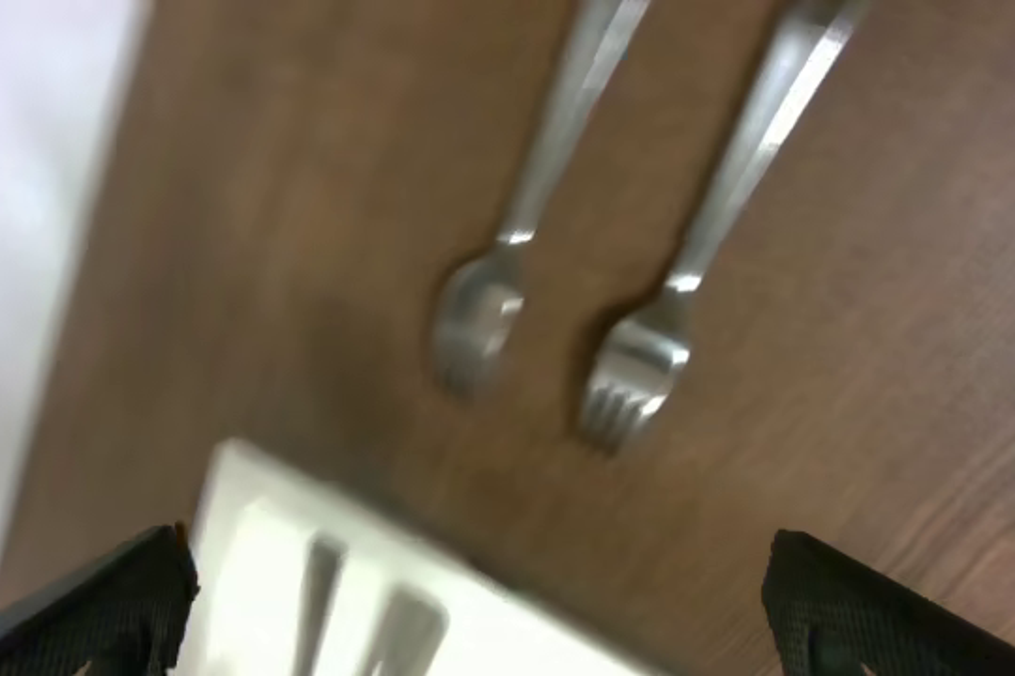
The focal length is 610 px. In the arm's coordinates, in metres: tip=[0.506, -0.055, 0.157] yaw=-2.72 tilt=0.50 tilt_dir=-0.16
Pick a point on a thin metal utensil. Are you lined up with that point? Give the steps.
Thin metal utensil: pixel (641, 359)
Where the gripper would land: (641, 367)
Gap right in the picture ≈ 0.000 m
Gap up in the picture ≈ 0.003 m
Picture right, in the arm's axes = (cos(yaw), sin(yaw)) = (cos(-2.72), sin(-2.72)) = (-0.912, -0.409)
Picture up, in the arm's axes = (-sin(yaw), cos(yaw)) = (0.409, -0.912)
Move = gap right × picture right + gap up × picture up = 0.000 × (-0.912, -0.409) + 0.003 × (0.409, -0.912) = (0.001, -0.003) m
Goal = tip + move = (0.506, -0.055) + (0.001, -0.003) = (0.507, -0.058) m
Length of the move = √(0.001² + (-0.003)²) = 0.003 m
Lined up (within 0.02 m)? 0.003 < 0.02, so yes
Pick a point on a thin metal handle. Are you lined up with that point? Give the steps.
Thin metal handle: pixel (542, 168)
Where the gripper would land: (641, 367)
Gap right in the picture ≈ -0.040 m
Gap up in the picture ≈ 0.076 m
Picture right, in the arm's axes = (cos(yaw), sin(yaw)) = (cos(-2.72), sin(-2.72)) = (-0.912, -0.409)
Picture up, in the arm's axes = (-sin(yaw), cos(yaw)) = (0.409, -0.912)
Move = gap right × picture right + gap up × picture up = -0.040 × (-0.912, -0.409) + 0.076 × (0.409, -0.912) = (0.068, -0.053) m
Goal = tip + move = (0.506, -0.055) + (0.068, -0.053) = (0.574, -0.108) m
Length of the move = √(0.068² + (-0.053)²) = 0.086 m
Lined up (within 0.02 m)? 0.086 ≥ 0.02, so no
